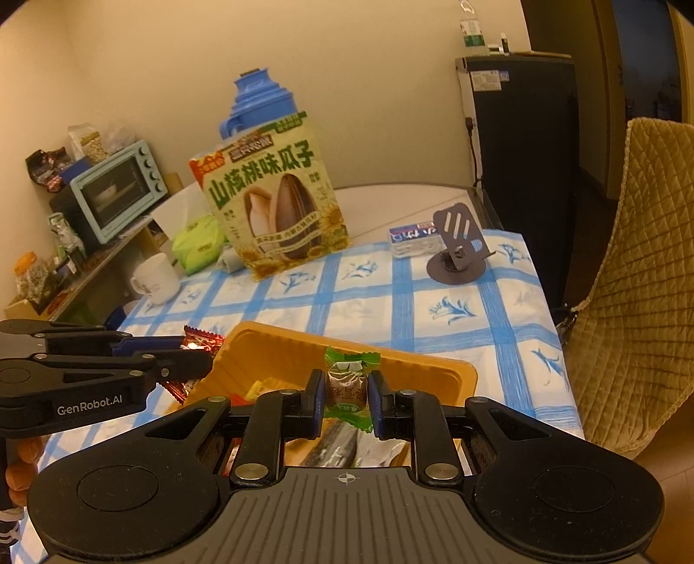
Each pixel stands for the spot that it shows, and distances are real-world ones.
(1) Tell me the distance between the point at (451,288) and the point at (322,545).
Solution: Approximately 416 mm.
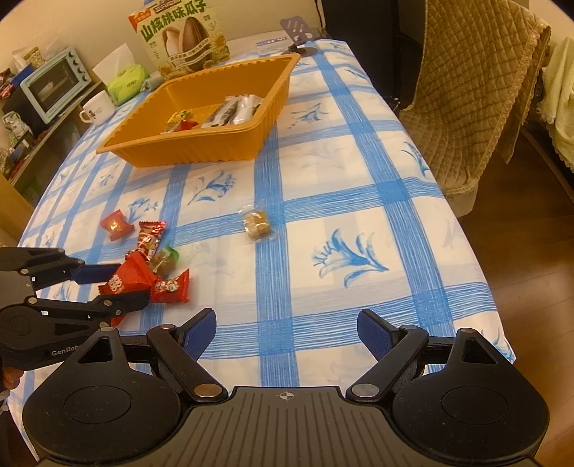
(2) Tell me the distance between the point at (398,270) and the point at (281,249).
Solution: Approximately 98 mm.
